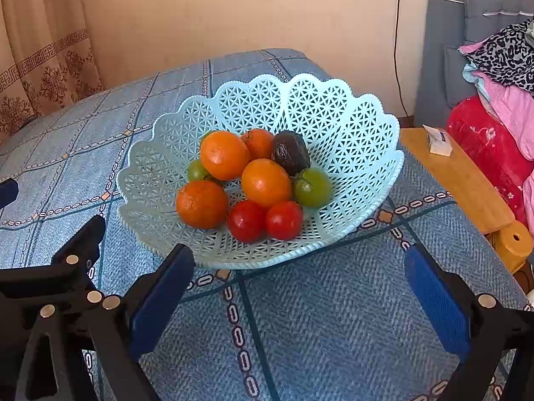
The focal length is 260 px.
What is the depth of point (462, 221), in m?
0.186
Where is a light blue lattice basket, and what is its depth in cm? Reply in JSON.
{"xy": [348, 135], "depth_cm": 23.0}
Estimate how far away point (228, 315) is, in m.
0.143
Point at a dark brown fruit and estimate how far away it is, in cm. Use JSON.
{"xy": [289, 152], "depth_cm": 20.1}
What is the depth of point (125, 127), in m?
0.333
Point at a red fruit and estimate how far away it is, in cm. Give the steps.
Pixel: (284, 218)
Endpoints: (284, 201), (284, 240)
Span in the image = 240 - 201 = 39 px
Real span ≈ 2.5 cm
Depth = focal length · real span / span in the image = 260 · 2.5 / 39 = 16.7 cm
